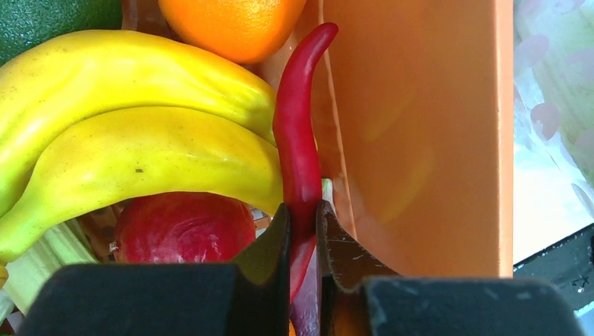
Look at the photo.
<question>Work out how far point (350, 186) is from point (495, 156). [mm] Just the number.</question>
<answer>116</answer>
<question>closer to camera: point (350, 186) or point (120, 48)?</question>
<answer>point (120, 48)</answer>
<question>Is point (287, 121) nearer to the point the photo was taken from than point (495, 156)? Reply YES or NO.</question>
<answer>NO</answer>
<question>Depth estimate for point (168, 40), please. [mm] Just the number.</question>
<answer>125</answer>
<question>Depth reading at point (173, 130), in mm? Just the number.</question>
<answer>123</answer>
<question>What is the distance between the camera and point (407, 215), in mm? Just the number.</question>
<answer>162</answer>
